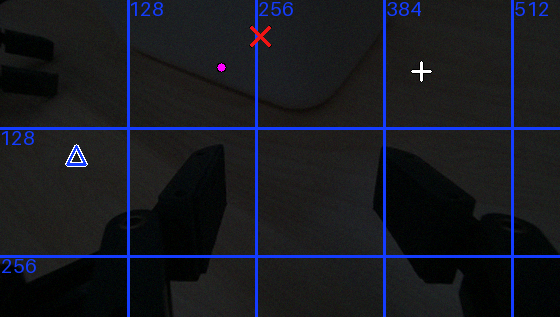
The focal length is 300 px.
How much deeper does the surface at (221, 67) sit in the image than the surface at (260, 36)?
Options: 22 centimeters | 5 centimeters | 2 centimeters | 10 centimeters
5 centimeters
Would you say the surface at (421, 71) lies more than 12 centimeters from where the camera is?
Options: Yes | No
Yes
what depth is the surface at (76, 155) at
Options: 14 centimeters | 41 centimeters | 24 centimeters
24 centimeters
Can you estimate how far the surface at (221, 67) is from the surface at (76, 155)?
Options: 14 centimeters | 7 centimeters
14 centimeters
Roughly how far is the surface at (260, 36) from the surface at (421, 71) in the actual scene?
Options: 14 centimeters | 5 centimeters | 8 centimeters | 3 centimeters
14 centimeters
